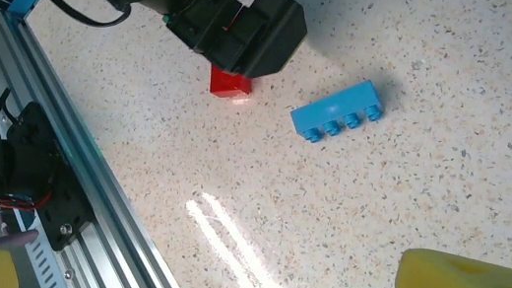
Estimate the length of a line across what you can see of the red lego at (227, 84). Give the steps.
True size ≈ 3.7 cm
Edges: (211, 79), (249, 92)
Apparent size = √((249 − 211)² + (92 − 79)²) = 40 px
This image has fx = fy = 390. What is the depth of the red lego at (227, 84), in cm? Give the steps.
Depth = focal length × true size / apparent size = 390 × 3.7 / 40 = 36.1 cm
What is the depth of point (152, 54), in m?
0.436
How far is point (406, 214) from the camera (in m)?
0.278
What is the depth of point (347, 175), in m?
0.304
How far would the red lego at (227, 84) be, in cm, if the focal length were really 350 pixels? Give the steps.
Depth = focal length × true size / apparent size = 350 × 3.7 / 40 = 32.4 cm
